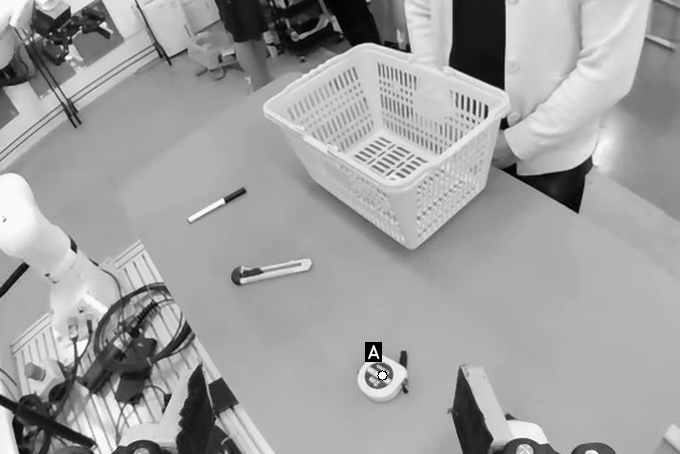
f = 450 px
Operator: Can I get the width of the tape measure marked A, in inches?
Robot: 2.7 inches.
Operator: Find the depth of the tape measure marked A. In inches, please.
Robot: 22.6 inches.
